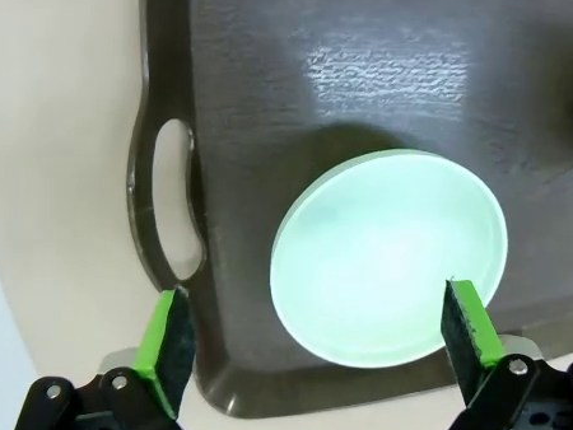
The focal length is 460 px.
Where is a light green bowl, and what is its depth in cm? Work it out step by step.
Position in the image: (397, 221)
Opposite edges: (295, 339), (474, 174)
Size in the image = √((474 - 295)² + (339 - 174)²) = 243 px
Real size ≈ 11.4 cm
Depth = focal length × real size / size in the image = 460 × 11.4 / 243 = 21.6 cm
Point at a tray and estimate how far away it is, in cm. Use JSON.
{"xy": [321, 31], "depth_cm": 22.2}
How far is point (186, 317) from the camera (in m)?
0.130
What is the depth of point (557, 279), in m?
0.307
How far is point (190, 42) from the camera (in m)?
0.211
